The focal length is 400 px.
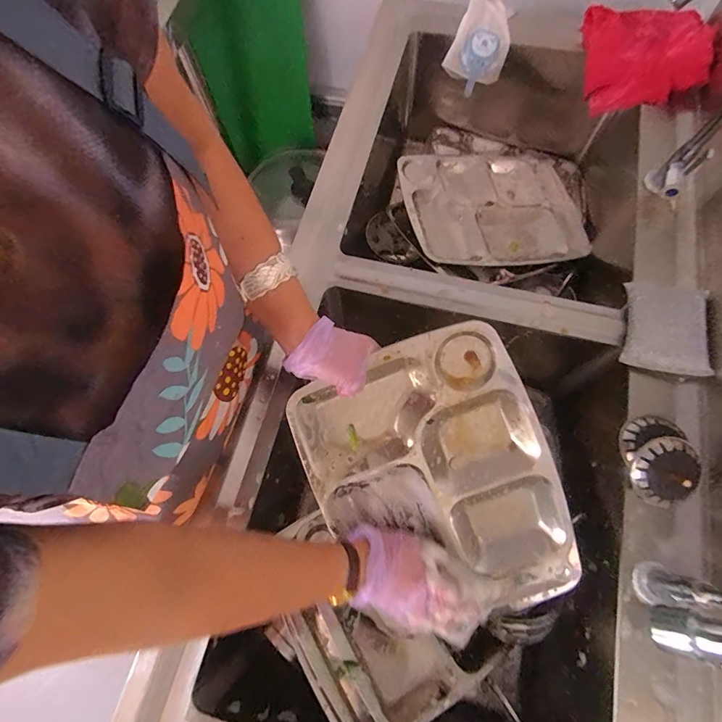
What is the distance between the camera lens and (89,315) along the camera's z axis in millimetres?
194

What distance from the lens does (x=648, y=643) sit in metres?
0.406

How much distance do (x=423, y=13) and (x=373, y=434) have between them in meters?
0.767

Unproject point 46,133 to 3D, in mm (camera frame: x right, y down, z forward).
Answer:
(-129, -94, 166)

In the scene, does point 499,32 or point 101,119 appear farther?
point 499,32

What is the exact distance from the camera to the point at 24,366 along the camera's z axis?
17.3 cm

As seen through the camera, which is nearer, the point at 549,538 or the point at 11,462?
the point at 11,462

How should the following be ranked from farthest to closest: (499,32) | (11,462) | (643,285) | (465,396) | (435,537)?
1. (499,32)
2. (643,285)
3. (435,537)
4. (465,396)
5. (11,462)

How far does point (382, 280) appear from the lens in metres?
0.561

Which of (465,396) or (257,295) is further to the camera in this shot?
(465,396)

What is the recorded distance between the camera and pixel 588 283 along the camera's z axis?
0.740 meters

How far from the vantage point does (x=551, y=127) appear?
3.026 ft

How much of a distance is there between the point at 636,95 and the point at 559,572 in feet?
2.461

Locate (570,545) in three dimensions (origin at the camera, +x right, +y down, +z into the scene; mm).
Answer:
(232, 204, 446)

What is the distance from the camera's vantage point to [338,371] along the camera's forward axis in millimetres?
402

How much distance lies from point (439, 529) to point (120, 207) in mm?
427

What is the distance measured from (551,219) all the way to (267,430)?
0.628 meters

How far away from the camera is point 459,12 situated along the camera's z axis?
0.701 meters

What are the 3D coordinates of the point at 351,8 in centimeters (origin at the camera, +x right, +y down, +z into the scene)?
(-2.1, -80.5, 92.3)

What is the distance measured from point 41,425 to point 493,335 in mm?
361

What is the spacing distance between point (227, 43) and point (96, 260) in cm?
103.4

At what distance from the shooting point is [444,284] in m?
0.551

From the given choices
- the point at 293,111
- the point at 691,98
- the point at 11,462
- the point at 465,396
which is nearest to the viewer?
the point at 11,462
